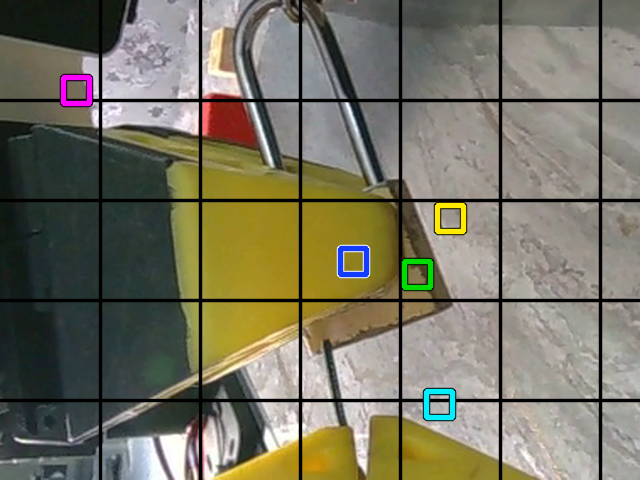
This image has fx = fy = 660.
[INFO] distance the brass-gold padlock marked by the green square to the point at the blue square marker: 0.013 m.
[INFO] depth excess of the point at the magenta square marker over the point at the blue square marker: 0.065 m.
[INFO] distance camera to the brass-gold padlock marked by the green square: 0.118 m.
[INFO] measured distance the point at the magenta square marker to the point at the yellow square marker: 0.112 m.
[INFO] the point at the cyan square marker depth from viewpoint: 0.198 m.
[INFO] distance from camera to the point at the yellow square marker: 0.198 m.
